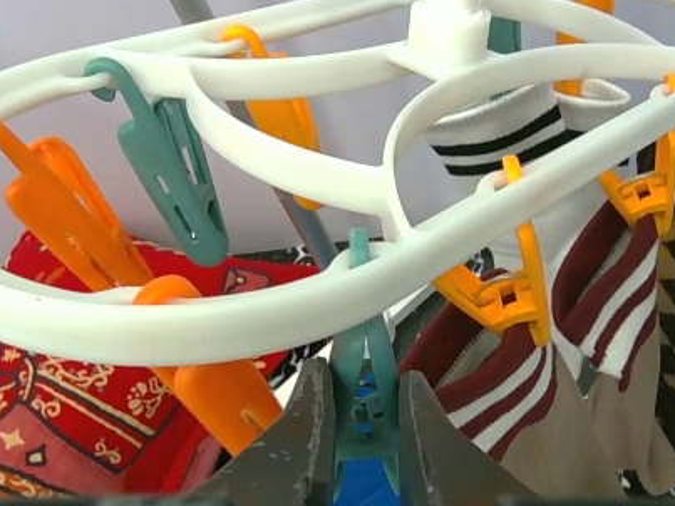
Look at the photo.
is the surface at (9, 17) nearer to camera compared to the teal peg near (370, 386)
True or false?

False

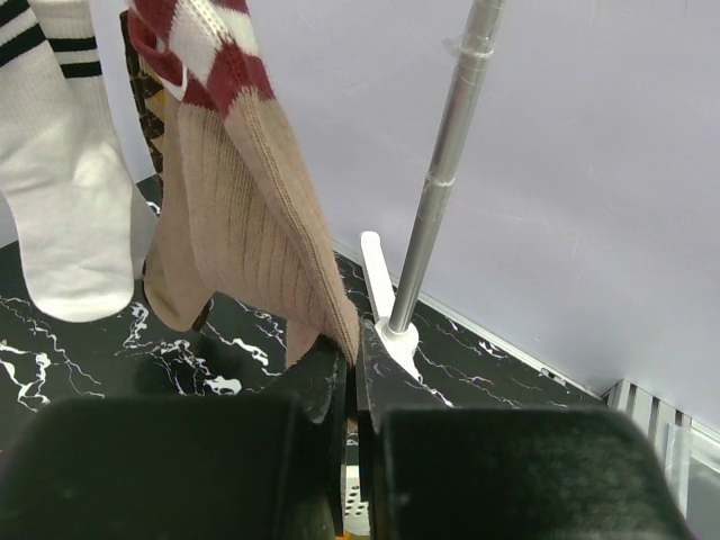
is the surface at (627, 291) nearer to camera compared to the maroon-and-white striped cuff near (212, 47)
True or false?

False

